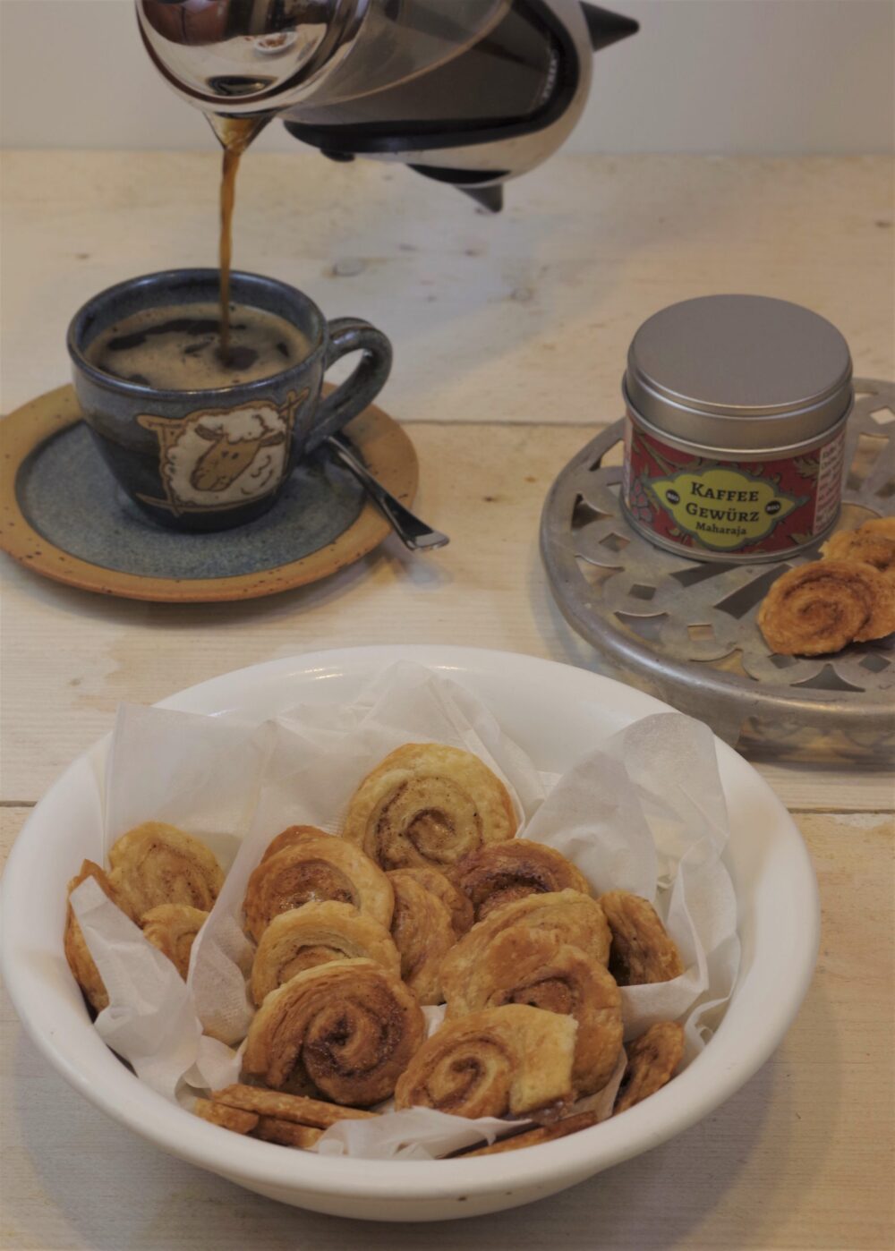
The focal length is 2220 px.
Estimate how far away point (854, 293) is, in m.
0.902
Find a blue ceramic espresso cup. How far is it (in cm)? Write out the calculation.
Position in the image: (220, 414)
Edge pixels: (93, 432), (391, 367)
Apparent span = sqrt((391 - 93)**2 + (432 - 367)**2) = 305 px
True span ~ 10.0 cm
Distance from the camera = focal length * true span / apparent span = 2220 * 10.0 / 305 = 72.8 cm
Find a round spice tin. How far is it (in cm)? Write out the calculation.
Position in the image: (735, 428)
Edge pixels: (720, 558), (750, 295)
Apparent span = sqrt((750 - 720)**2 + (558 - 295)**2) = 265 px
True span ~ 8.3 cm
Distance from the camera = focal length * true span / apparent span = 2220 * 8.3 / 265 = 69.5 cm
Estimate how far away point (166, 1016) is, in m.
0.534
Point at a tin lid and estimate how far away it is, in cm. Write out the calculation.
Position in the image: (738, 373)
Edge pixels: (628, 368), (848, 378)
Apparent span = sqrt((848 - 628)**2 + (378 - 368)**2) = 220 px
True span ~ 6.9 cm
Distance from the camera = focal length * true span / apparent span = 2220 * 6.9 / 220 = 69.6 cm
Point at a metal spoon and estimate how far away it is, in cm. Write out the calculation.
Position in the image: (388, 502)
Edge pixels: (327, 438), (430, 548)
Apparent span = sqrt((430 - 327)**2 + (548 - 438)**2) = 151 px
True span ~ 5.1 cm
Distance from the camera = focal length * true span / apparent span = 2220 * 5.1 / 151 = 75.0 cm
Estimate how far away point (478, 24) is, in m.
0.774
